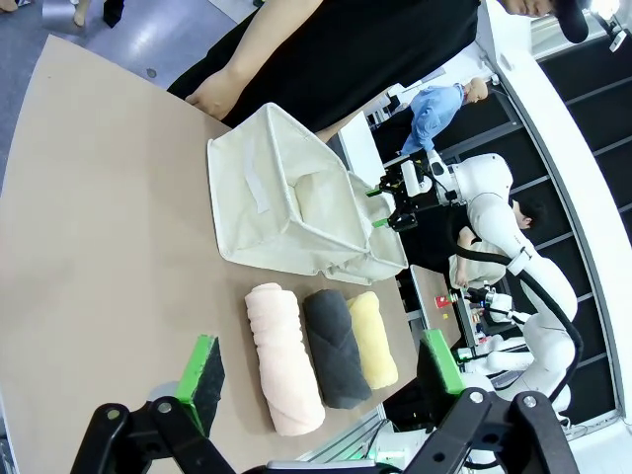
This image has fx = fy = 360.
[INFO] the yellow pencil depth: Not visible.
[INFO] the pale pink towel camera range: 0.456 meters.
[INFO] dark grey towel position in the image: [335, 346]
